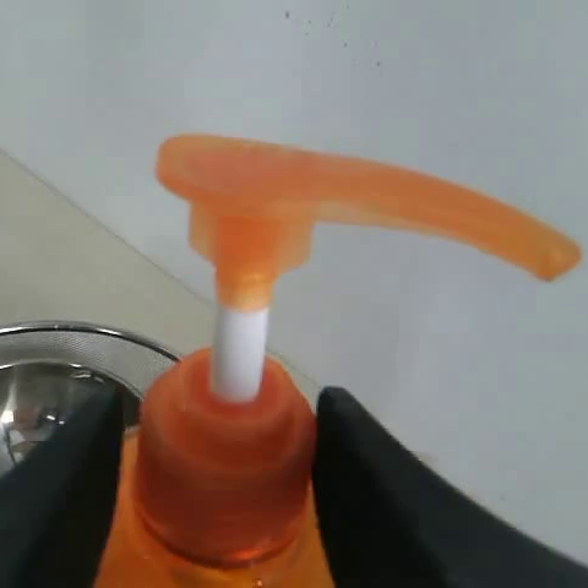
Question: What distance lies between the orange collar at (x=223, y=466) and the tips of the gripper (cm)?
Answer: 2.0

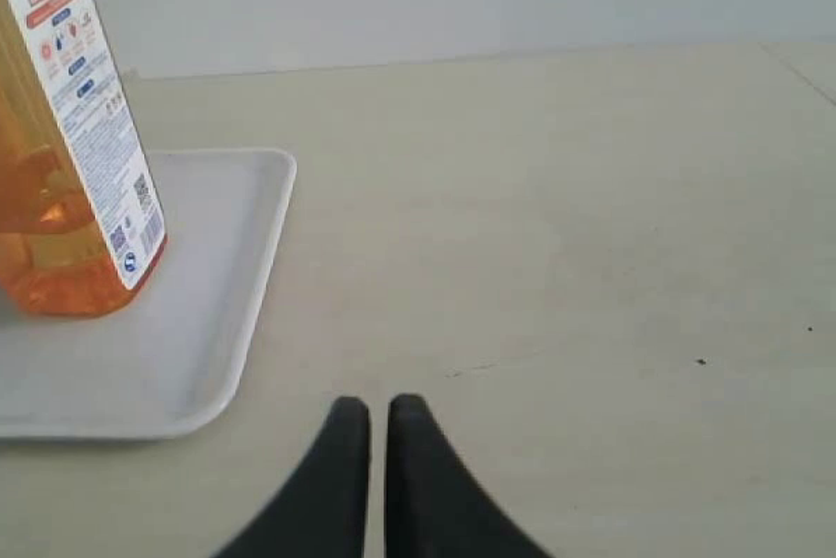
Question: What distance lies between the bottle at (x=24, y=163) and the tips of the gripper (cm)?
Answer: 28.2

